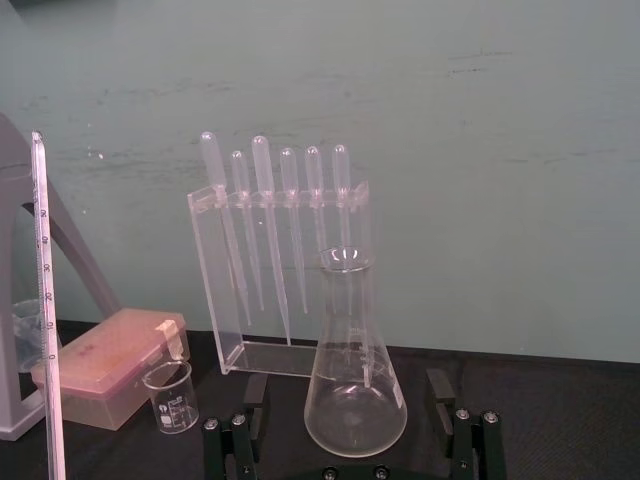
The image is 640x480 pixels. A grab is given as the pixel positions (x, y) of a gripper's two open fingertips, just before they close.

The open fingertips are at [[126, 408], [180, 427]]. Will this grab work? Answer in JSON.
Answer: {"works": false, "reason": "slips"}

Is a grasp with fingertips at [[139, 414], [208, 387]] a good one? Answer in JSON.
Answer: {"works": true}

